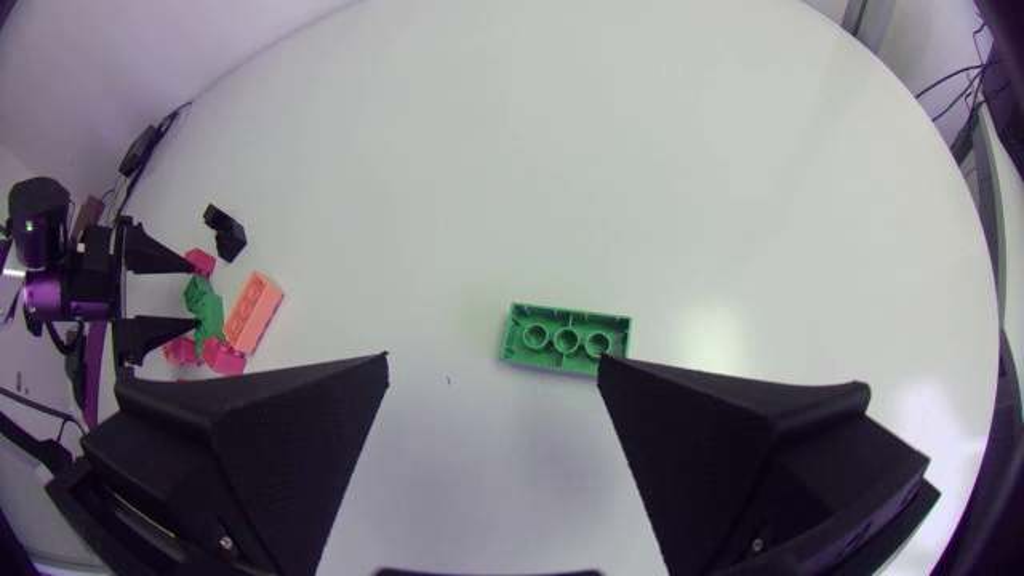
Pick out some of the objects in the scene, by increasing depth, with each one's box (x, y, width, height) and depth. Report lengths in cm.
green toy brick: [499, 302, 133, 72]; 18.0 cm
pink toy brick: [202, 336, 44, 40]; 22.8 cm
pink toy brick: [222, 272, 61, 82]; 24.4 cm
green toy brick: [194, 293, 30, 64]; 26.7 cm
green toy brick: [184, 274, 29, 41]; 28.5 cm
pink toy brick: [184, 248, 32, 29]; 30.2 cm

